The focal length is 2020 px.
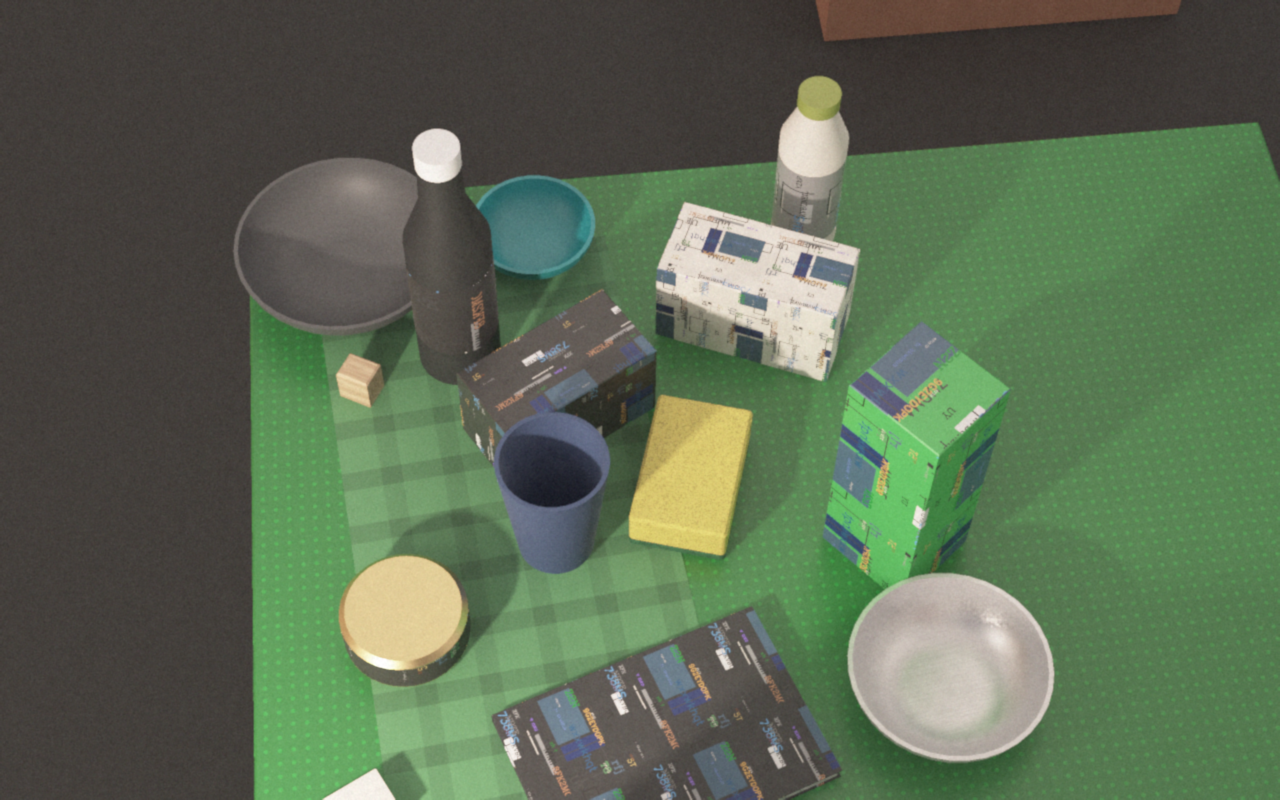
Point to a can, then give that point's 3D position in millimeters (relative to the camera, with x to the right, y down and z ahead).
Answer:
[405, 620], at (-153, 144, 1321)

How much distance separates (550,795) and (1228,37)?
1.688 meters

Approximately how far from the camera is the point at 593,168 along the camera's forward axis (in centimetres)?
245.5

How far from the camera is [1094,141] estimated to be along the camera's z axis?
159.2cm

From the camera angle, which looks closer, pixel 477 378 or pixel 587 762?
pixel 587 762

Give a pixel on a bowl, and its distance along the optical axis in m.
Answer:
(950,667), 1.340 m

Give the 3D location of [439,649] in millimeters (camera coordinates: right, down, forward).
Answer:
(-130, 162, 1311)

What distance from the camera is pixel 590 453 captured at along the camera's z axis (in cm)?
133.6

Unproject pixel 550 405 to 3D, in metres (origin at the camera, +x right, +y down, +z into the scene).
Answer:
(-0.061, 0.004, 1.366)

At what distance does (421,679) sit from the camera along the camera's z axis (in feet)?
4.342

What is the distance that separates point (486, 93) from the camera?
8.262 feet

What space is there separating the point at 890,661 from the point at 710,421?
208 millimetres

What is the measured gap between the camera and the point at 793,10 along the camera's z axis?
2.599 m

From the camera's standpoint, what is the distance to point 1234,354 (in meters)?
1.483

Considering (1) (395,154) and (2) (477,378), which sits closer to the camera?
(2) (477,378)

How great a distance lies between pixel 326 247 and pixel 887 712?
551mm

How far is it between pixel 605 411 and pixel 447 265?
0.157m

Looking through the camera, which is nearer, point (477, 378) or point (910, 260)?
point (477, 378)

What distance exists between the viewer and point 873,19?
2.542 m
